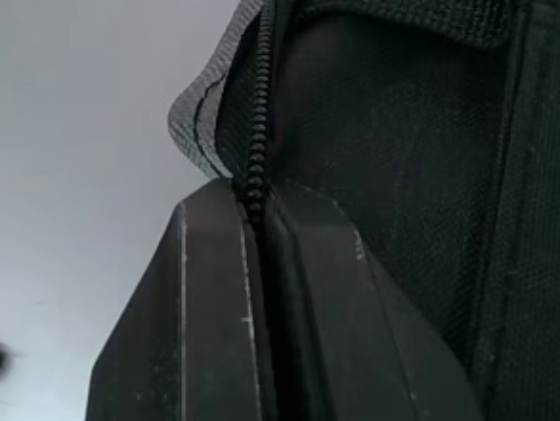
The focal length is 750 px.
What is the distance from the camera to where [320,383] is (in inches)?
2.52

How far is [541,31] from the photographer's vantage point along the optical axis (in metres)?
0.105

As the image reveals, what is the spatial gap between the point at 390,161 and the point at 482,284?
2.3 centimetres

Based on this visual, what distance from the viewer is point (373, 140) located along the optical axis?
0.113 m

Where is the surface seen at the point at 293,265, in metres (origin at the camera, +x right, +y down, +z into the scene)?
(0.001, 0.005, 0.075)

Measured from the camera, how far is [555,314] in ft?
0.309

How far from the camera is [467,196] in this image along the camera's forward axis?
4.11 inches

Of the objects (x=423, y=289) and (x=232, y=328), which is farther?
(x=423, y=289)

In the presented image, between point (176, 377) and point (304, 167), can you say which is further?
point (304, 167)

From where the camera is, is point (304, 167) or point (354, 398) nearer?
point (354, 398)

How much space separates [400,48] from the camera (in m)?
0.116

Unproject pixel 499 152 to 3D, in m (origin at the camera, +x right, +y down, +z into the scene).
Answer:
(0.028, -0.008, 0.102)

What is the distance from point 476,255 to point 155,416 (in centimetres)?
5.3

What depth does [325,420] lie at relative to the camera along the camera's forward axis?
0.204 feet

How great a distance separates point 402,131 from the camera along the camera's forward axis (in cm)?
11.2

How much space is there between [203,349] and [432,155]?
5.6 centimetres

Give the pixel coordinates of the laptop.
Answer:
[48, 64]
